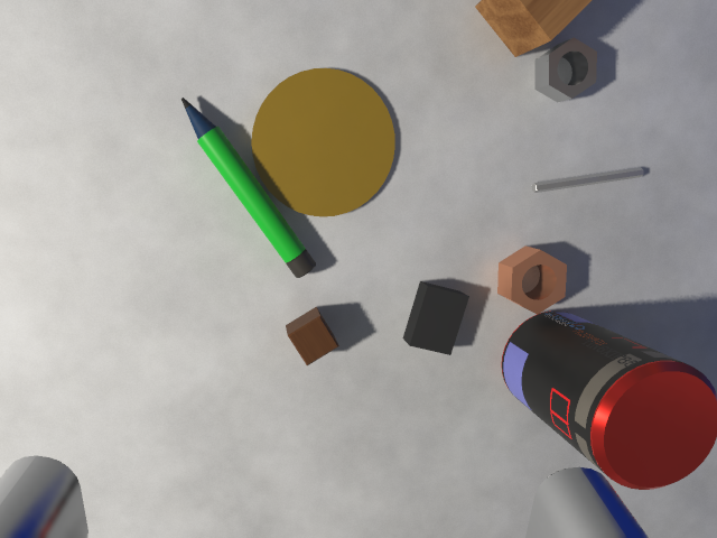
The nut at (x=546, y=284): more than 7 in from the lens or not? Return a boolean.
True
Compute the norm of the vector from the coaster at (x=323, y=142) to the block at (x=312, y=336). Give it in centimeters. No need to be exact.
12 cm.
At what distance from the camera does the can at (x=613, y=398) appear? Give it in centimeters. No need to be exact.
28 cm.
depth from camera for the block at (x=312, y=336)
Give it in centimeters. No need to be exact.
33 cm.
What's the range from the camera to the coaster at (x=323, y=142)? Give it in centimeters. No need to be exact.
33 cm.
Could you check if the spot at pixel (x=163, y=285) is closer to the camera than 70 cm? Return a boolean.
True
